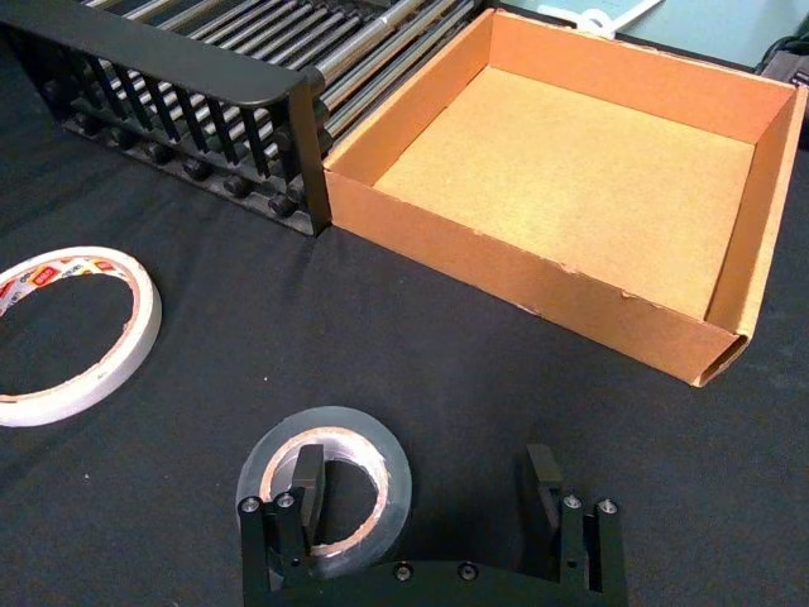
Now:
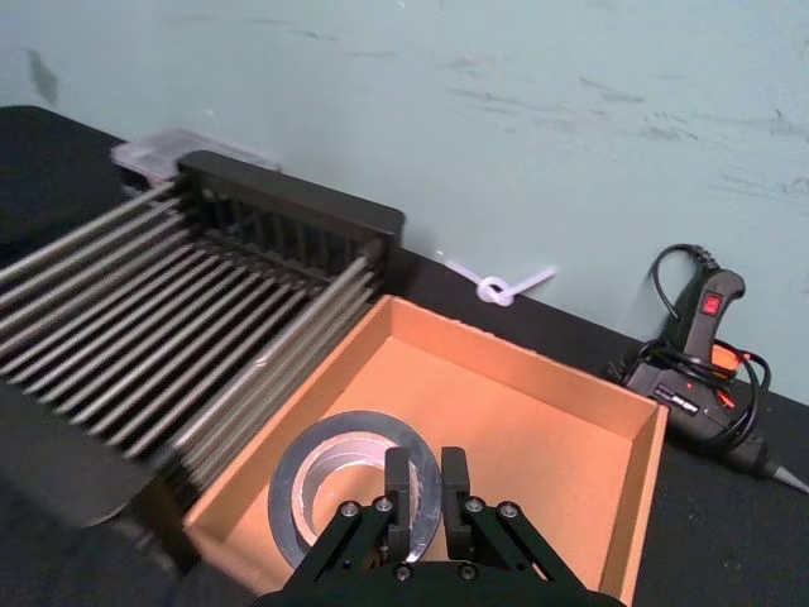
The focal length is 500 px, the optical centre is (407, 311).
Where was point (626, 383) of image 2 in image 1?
[759, 74]
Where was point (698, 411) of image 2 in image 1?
out of view
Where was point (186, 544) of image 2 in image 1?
[324, 197]
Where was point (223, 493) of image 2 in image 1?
[352, 152]
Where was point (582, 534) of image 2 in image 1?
[706, 212]
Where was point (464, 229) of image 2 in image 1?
out of view
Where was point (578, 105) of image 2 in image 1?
out of view
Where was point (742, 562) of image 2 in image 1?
out of view
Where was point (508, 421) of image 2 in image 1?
[621, 130]
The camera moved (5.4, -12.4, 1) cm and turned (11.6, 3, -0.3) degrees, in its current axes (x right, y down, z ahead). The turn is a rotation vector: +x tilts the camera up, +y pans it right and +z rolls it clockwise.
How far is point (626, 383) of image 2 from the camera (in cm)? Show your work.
Match in image 1: (759, 74)
Lens distortion: small
Without the rotation = (759, 74) rotated by (-11.6, -3, 0.3) degrees = (700, 196)
Parallax in y = 196 − 383 = -187 px
Pixels from centre = 196 − 311 = -115 px
Depth = (focal length × move down − pixels from centre × move ahead) ÷ parallax = (500 × (-12.4) − (-115) × 1) ÷ (-187) = (-6200 − (-115)) ÷ (-187) = -6085 ÷ (-187) = 32.5 cm
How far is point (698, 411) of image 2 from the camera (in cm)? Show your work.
Match in image 1: out of view, so can't triangulate
Depth by eye ≈ 30.7 cm
